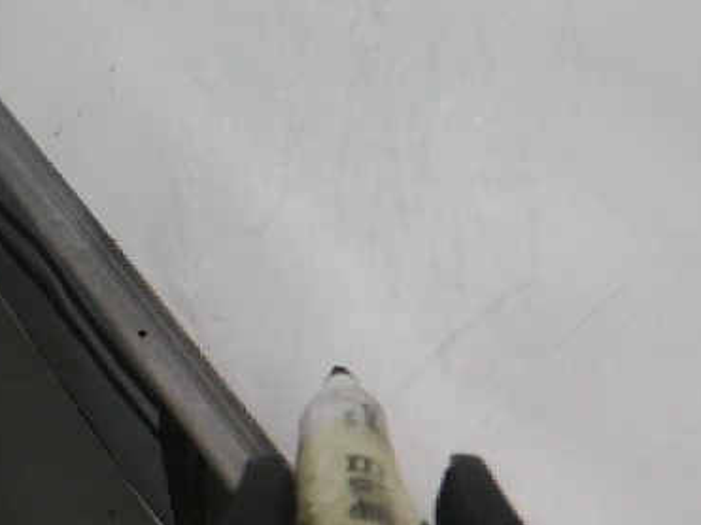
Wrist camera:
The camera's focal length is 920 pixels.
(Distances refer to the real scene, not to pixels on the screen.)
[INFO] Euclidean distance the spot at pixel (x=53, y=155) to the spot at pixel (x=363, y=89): 4.9 inches
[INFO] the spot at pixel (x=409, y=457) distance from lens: 10.1 inches
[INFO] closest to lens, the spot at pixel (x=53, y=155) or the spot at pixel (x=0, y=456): the spot at pixel (x=53, y=155)
